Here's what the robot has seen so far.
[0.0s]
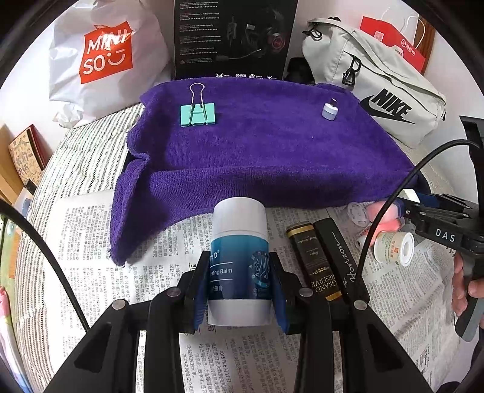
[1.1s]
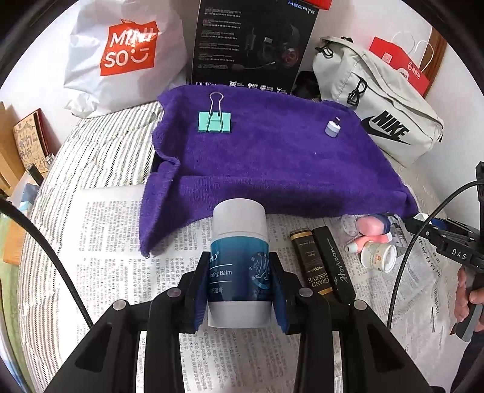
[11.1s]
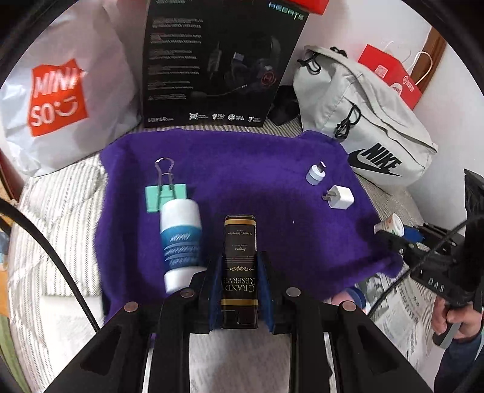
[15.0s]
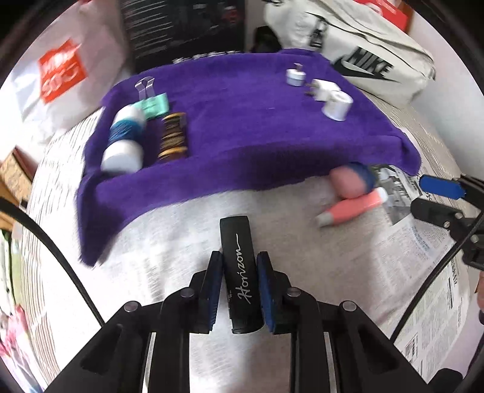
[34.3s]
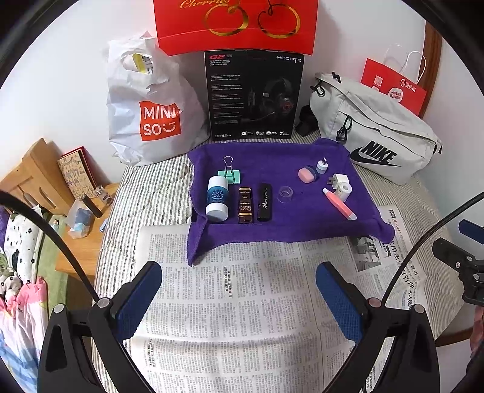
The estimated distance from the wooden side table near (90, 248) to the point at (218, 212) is 49.8cm.
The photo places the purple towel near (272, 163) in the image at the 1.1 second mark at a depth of 20.8cm.
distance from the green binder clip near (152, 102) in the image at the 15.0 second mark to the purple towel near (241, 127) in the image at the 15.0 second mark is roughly 11.4cm
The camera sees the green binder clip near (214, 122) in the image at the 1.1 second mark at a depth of 21.9cm.
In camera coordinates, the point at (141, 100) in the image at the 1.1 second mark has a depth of 24.4cm.
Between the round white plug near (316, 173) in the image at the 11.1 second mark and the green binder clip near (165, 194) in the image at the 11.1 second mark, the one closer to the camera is the green binder clip.
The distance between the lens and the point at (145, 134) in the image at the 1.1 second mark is 21.6cm.
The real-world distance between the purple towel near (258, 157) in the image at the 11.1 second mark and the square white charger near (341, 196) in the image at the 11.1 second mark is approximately 12.6cm.
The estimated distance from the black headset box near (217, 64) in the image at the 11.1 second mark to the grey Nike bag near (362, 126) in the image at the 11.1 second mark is 24.7cm.
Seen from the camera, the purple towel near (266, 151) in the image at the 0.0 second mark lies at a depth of 18.3cm.
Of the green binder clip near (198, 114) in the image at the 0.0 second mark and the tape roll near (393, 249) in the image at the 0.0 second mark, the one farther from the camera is the green binder clip.
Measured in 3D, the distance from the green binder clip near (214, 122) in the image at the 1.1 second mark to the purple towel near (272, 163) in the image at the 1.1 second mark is 9.3cm.
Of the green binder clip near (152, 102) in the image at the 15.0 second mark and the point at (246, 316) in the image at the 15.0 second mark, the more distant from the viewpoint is the green binder clip near (152, 102) in the image at the 15.0 second mark.
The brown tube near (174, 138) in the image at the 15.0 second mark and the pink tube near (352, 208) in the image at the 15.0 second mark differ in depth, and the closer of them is the pink tube.
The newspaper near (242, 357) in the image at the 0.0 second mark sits 8.9cm from the camera.
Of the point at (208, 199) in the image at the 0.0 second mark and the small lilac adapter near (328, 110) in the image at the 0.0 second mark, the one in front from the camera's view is the point at (208, 199) in the image at the 0.0 second mark.
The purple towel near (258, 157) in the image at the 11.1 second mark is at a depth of 24.8cm.
